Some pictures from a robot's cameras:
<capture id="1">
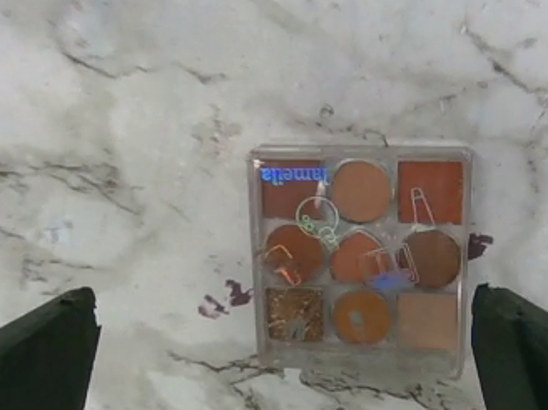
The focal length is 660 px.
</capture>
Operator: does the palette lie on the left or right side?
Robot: right
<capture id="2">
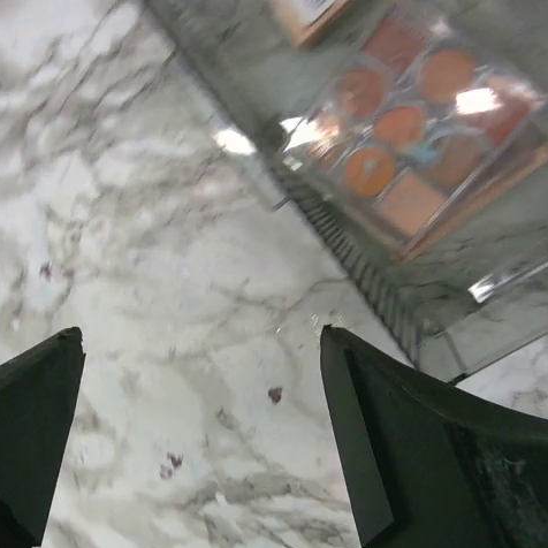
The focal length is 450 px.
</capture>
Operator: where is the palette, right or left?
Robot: right
